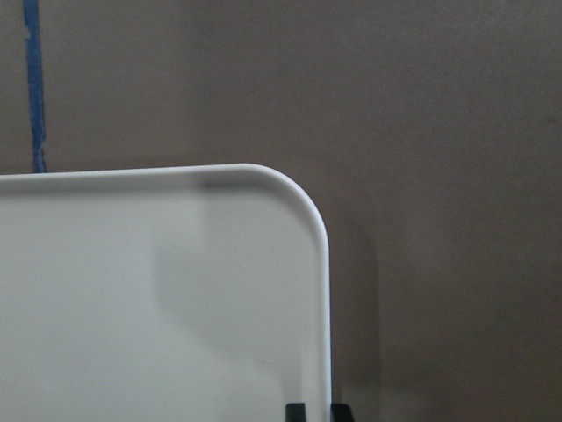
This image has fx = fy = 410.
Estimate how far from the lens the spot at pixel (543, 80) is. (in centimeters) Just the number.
14.2

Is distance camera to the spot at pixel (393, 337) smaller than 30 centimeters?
yes

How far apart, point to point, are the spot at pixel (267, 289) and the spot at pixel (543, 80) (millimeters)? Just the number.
130

